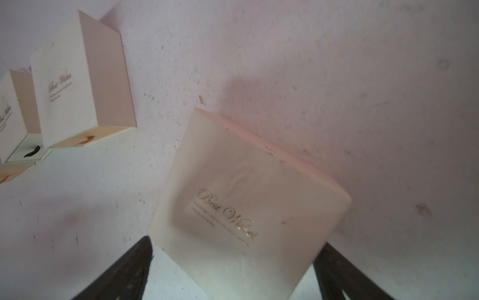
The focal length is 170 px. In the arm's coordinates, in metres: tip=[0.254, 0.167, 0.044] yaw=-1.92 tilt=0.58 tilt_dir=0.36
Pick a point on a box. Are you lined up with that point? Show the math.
Box: pixel (248, 211)
Where the gripper would land: (232, 245)
Gap right in the image ~ 0.008 m
Gap up in the image ~ 0.018 m
Image right, in the arm's axes = (cos(yaw), sin(yaw)) = (cos(-1.92), sin(-1.92)) = (-0.342, -0.940)
Image up, in the arm's axes = (-sin(yaw), cos(yaw)) = (0.940, -0.342)
Move = gap right * image right + gap up * image up = 0.008 * (-0.342, -0.940) + 0.018 * (0.940, -0.342) = (0.014, -0.014) m
Goal = tip + move = (0.254, 0.167) + (0.014, -0.014) = (0.268, 0.153) m
Distance to move = sqrt(0.014**2 + (-0.014)**2) = 0.01980 m
Lined up (within 0.02 m)? 0.01980 < 0.02, so yes
